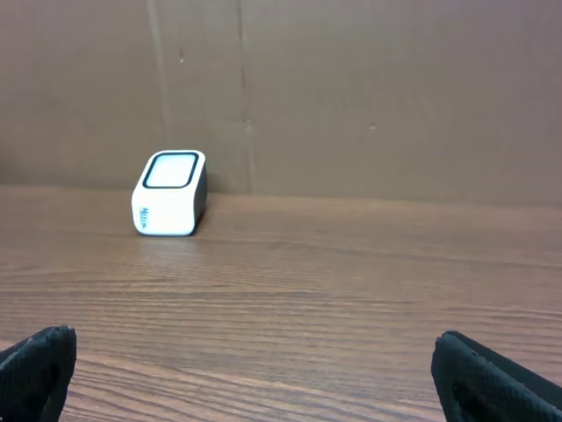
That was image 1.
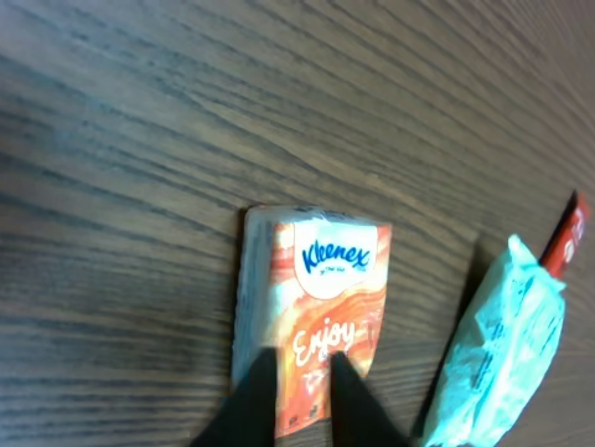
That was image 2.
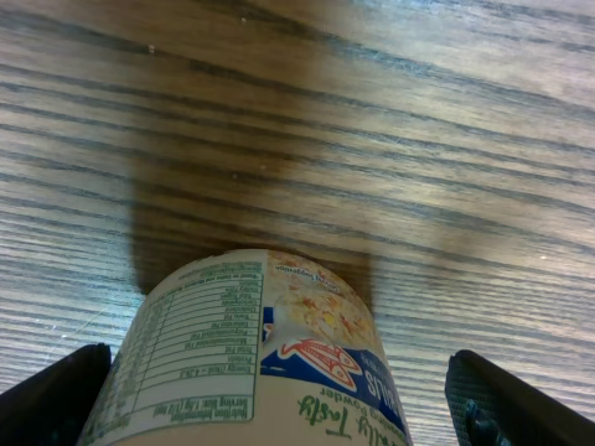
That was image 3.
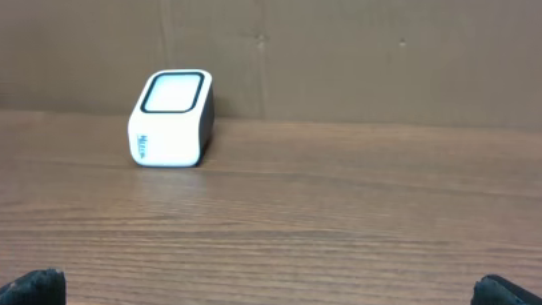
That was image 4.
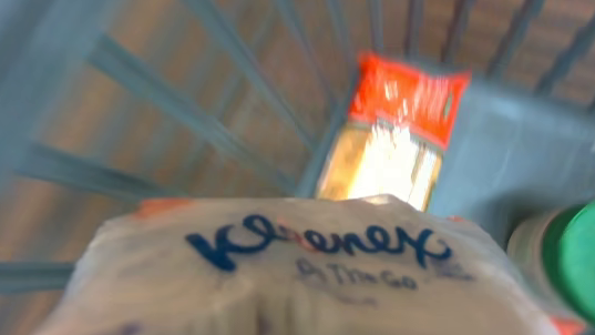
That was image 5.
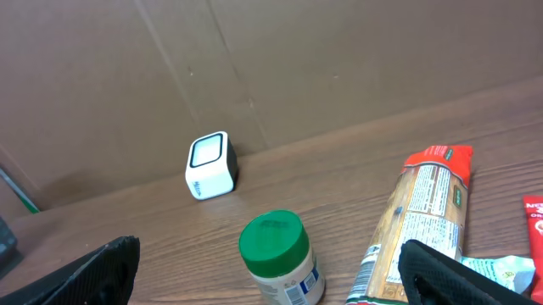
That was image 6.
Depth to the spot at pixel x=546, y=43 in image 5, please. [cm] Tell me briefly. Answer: Somewhere near 21.7 centimeters.
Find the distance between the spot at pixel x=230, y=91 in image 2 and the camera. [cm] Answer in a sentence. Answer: The camera is 13.1 centimeters from the spot at pixel x=230, y=91 in image 2.
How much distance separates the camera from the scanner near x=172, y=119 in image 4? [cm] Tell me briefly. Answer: About 51.6 centimeters from the camera.
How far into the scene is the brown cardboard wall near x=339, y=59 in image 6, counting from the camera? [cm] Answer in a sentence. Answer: That's 54.4 centimeters.
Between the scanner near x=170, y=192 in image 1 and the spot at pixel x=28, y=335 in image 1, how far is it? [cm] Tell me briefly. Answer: Straight line: 23.6 centimeters.
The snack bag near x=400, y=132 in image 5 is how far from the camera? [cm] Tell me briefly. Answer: 26.0 centimeters, roughly.
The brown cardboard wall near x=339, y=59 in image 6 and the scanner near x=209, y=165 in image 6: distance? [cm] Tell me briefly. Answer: Best guess: 32.8 centimeters.
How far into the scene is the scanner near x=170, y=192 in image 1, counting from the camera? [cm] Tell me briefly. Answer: 51.0 centimeters, roughly.
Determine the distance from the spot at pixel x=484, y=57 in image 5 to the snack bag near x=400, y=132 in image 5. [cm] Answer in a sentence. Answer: I'd say 7.9 centimeters.
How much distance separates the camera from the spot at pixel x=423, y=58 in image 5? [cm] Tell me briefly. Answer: Approximately 27.6 centimeters.
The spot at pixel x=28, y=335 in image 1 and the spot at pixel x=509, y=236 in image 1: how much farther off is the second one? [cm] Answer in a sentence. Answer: The spot at pixel x=509, y=236 in image 1 sits 16.0 centimeters further back.
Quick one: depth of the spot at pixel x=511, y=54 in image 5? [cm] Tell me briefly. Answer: Depth: 23.9 centimeters.
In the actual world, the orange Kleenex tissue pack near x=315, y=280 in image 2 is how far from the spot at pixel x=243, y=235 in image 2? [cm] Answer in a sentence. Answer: The distance is about 3.1 centimeters.
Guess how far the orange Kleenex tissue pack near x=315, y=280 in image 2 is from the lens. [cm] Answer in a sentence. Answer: The orange Kleenex tissue pack near x=315, y=280 in image 2 sits about 12.6 centimeters away.
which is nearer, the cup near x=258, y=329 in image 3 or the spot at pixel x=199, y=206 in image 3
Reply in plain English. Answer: The cup near x=258, y=329 in image 3, by the look of it.
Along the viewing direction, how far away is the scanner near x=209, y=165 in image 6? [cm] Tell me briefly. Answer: Around 52.4 centimeters.
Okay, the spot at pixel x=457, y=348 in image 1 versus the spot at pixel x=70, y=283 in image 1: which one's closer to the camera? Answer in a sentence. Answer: It's the spot at pixel x=457, y=348 in image 1.
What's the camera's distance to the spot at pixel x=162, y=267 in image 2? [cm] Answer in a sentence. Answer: It's roughly 12.7 centimeters from the lens.
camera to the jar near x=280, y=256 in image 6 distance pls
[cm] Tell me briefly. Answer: 23.4 centimeters, roughly.
